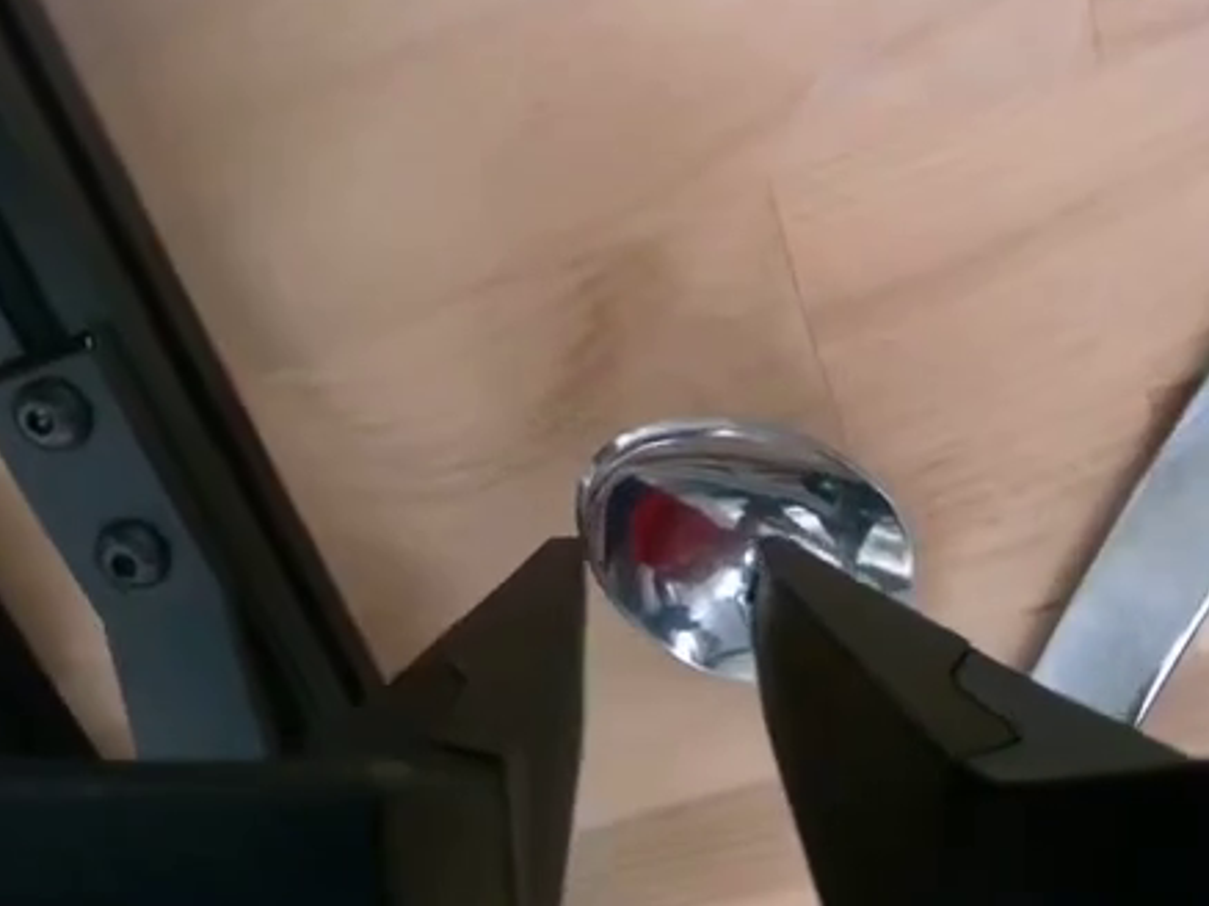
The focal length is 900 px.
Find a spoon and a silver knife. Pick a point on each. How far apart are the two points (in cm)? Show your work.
Spoon: pixel (699, 487), depth ≈ 12.3 cm
Silver knife: pixel (1204, 498), depth ≈ 13.3 cm
Difference in the image plane ≈ 7.8 cm
Depth difference = 13.3 − 12.3 = 1.0 cm
Total distance = √(difference in the image plane² + depth difference²) = √(7.8² + 1.0²) = 7.9 cm
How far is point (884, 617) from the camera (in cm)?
8.1
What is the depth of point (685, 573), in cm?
12.5
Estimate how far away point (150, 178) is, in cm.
12.6
